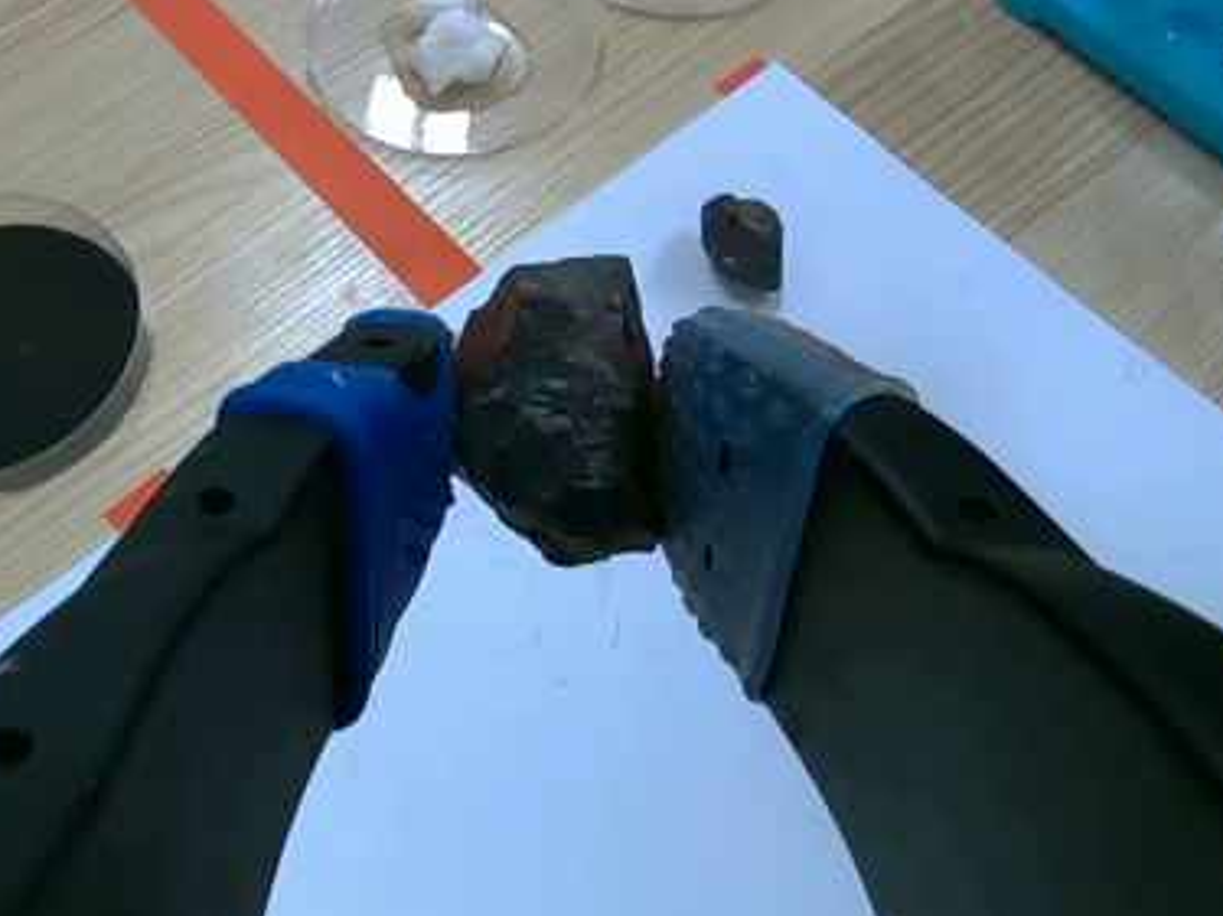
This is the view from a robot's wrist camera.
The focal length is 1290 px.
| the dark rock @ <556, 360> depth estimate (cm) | 14.1 |
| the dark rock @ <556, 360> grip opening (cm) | 2.2 |
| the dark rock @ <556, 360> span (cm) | 3.4 |
